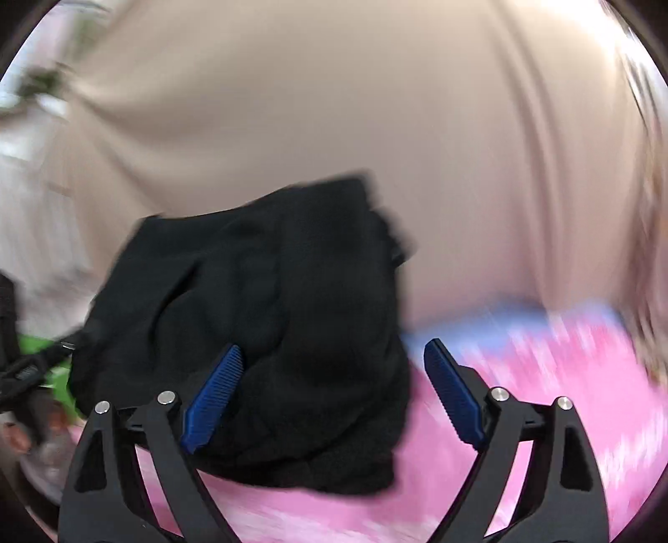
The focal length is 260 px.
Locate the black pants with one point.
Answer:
(267, 317)

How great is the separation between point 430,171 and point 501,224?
0.482ft

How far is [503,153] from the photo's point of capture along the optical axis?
11.18 inches

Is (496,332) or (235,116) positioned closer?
(235,116)

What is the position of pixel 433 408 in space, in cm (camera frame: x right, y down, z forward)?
(16.8, 22.7, 36.2)

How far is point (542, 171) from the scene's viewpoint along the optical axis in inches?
10.80

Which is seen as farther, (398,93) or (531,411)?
(398,93)

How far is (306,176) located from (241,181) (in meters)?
0.103

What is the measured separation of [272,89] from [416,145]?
0.689ft

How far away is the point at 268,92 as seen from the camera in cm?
28.2

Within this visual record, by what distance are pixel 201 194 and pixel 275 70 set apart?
0.764ft

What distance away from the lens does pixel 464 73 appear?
0.234 metres

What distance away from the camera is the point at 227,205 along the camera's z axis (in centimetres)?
38.5

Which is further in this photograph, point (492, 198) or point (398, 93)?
point (492, 198)

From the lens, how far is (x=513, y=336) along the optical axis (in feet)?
1.359

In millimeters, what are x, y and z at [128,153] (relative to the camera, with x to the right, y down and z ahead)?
(-411, -240, 356)

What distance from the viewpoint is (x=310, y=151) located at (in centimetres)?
32.3

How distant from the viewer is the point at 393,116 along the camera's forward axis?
0.285m

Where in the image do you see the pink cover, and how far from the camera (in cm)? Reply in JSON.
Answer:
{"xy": [542, 376], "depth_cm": 30.7}
